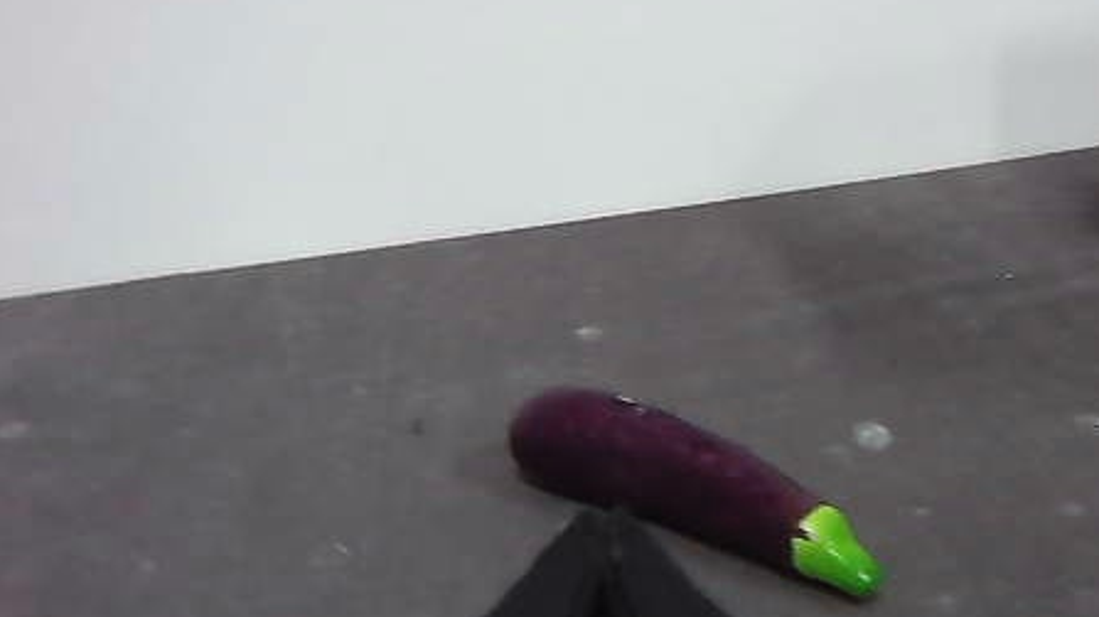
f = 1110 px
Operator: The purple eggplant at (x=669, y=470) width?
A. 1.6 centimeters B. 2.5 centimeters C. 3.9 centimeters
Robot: C
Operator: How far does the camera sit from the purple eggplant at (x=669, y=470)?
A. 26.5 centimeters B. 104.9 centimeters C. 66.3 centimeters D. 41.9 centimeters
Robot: D
